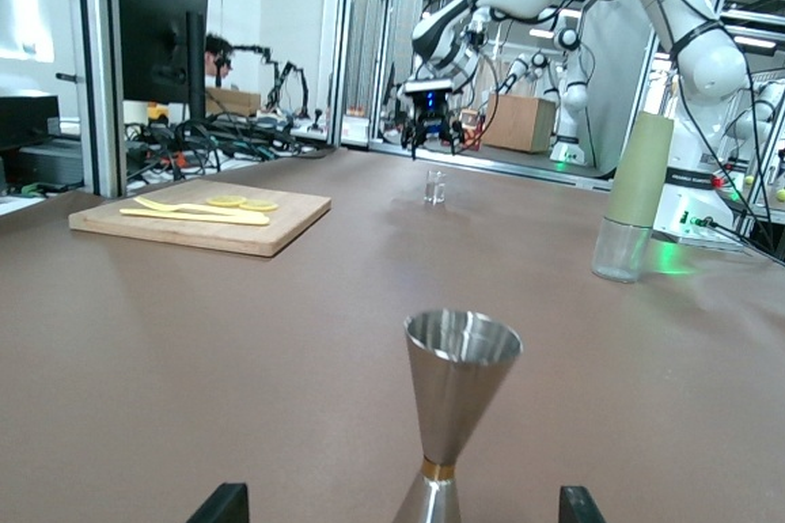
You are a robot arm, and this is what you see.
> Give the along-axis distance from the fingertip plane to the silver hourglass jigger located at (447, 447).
~5.2 cm
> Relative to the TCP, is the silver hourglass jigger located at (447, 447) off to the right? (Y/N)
Y
